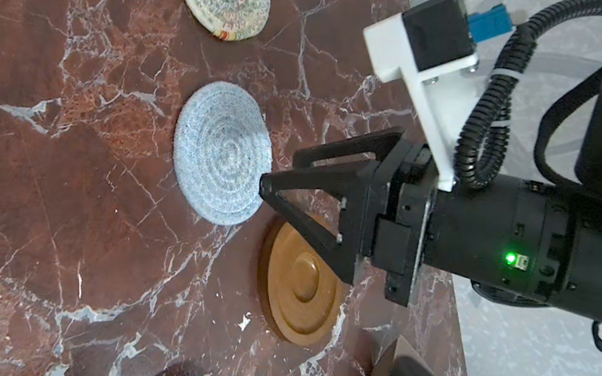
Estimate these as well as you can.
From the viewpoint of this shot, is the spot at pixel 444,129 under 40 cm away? yes
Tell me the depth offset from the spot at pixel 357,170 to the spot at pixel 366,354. 24.7 cm
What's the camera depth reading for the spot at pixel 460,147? 22.8 cm
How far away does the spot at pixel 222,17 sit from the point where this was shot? 32.8 cm
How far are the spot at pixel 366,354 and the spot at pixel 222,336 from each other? 21.1 cm
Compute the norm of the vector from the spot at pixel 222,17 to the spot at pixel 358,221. 19.4 cm
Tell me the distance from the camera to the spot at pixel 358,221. 24.6 cm
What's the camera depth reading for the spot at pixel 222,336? 32.8 cm
